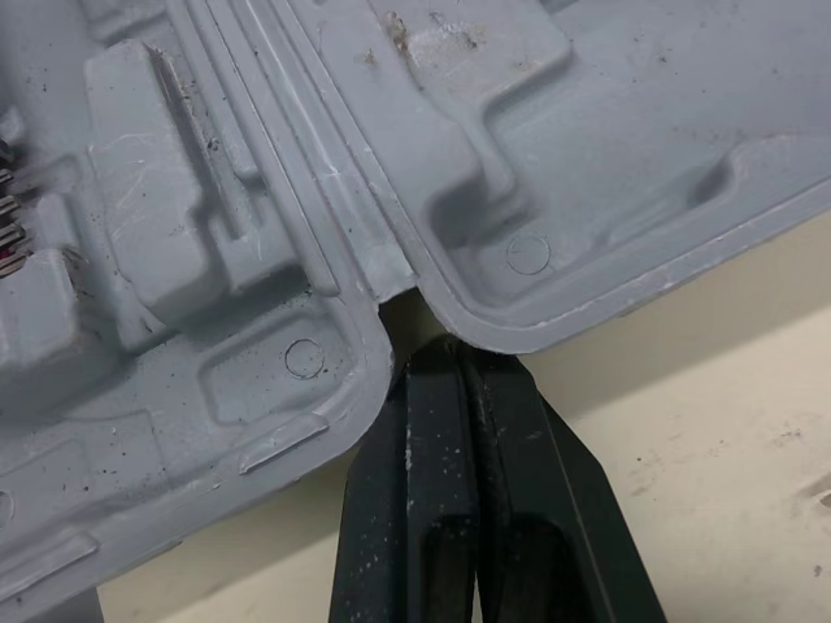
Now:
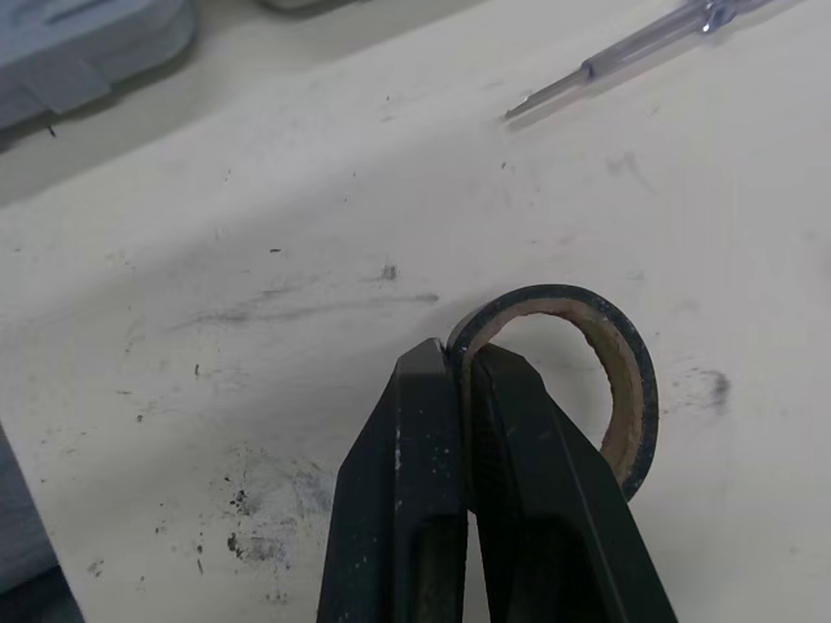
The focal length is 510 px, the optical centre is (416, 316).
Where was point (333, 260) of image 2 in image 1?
out of view
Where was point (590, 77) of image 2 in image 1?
out of view
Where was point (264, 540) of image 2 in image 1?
out of view
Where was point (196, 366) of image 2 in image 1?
out of view
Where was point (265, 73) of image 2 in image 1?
hidden
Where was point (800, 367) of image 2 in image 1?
out of view
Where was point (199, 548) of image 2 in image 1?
out of view
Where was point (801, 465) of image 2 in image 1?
out of view
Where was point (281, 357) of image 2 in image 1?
out of view
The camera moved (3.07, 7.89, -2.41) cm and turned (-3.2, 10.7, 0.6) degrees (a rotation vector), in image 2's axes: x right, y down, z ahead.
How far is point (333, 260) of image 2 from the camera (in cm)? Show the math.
Same point in image 1: out of view, so can't triangulate
Depth ≈ 11.1 cm
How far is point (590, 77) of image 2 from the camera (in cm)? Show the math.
Same point in image 1: out of view, so can't triangulate
Depth ≈ 12.4 cm
